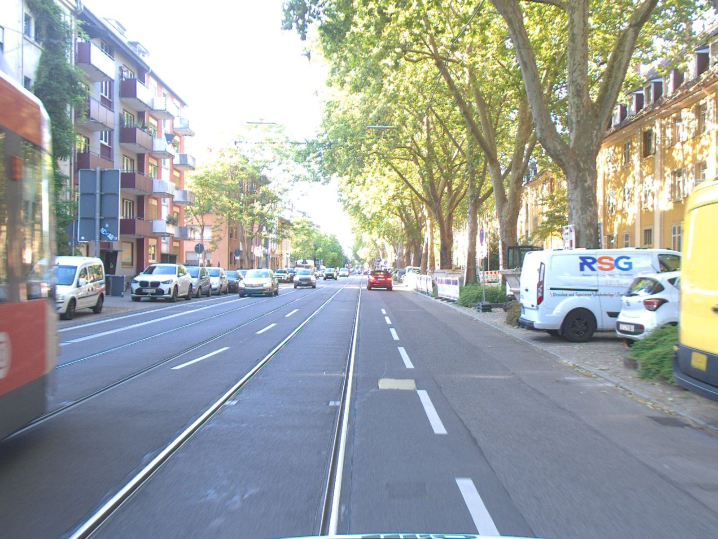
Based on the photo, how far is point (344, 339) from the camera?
15.4 m

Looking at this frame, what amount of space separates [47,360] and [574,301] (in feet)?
38.7

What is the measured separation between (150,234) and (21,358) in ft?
150

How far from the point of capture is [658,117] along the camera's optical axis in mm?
41888

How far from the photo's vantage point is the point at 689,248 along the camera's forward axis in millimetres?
7843

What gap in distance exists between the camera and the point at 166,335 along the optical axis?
53.5ft

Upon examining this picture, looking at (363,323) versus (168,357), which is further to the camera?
(363,323)

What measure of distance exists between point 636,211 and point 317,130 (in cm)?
2480

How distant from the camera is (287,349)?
1349cm

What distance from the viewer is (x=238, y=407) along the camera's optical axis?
7.85m

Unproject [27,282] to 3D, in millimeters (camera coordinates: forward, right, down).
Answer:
(5866, -2645, 97)

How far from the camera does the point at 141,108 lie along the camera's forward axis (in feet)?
163

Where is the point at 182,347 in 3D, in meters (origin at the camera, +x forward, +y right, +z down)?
(13.74, -3.31, 1.39)

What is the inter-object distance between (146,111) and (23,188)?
4733cm

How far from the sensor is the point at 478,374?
10624 millimetres

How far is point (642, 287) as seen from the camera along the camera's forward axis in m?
13.8

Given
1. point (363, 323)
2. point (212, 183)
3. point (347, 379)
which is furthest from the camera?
point (212, 183)

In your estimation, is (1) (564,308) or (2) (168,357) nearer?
(2) (168,357)

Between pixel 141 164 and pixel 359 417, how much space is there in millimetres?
46534

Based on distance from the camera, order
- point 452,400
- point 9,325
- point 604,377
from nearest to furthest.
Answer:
point 9,325 → point 452,400 → point 604,377

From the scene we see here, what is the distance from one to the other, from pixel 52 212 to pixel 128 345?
24.1 feet

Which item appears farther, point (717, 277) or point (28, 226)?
point (717, 277)

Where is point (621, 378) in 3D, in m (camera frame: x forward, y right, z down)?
(10.55, 3.86, 1.53)
